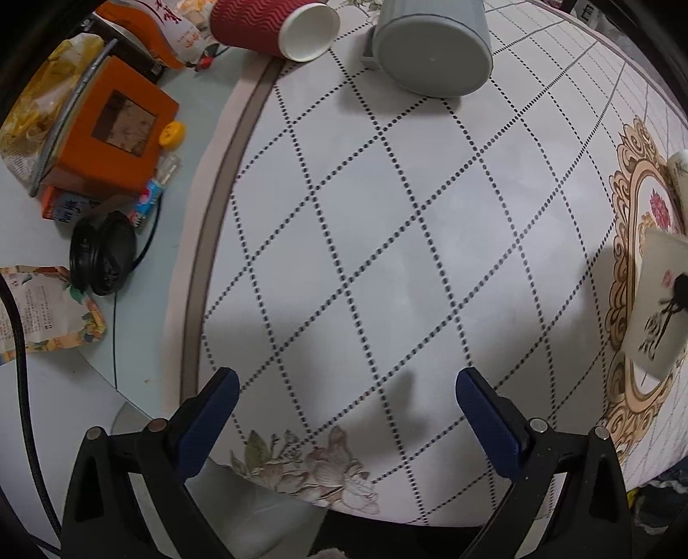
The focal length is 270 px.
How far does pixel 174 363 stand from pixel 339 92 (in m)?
0.247

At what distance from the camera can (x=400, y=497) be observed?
142 mm

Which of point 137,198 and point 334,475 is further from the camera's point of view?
point 137,198

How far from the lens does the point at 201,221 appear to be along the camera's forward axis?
17.2cm

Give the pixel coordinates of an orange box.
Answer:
(108, 125)

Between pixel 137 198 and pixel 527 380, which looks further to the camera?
pixel 137 198

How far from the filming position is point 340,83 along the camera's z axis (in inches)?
6.13

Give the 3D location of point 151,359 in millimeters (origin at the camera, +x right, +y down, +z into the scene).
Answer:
(-180, 63, 189)

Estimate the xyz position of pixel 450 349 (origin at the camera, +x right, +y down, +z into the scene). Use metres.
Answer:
(0.060, 0.034, 0.141)

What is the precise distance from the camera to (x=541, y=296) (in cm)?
13.1

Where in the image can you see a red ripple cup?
(270, 25)

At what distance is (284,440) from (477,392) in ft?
0.437

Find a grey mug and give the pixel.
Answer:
[430, 47]

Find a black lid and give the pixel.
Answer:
(100, 253)

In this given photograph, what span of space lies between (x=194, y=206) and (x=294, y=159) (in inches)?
3.48

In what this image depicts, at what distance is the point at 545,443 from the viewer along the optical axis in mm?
53

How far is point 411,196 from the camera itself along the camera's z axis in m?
0.147

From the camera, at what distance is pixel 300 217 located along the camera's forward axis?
0.158m

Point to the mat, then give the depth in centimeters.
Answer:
[386, 237], 14.9 centimeters

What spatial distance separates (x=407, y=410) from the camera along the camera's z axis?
0.144 meters

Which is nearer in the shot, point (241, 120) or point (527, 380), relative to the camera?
point (527, 380)

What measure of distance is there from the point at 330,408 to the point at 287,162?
163mm
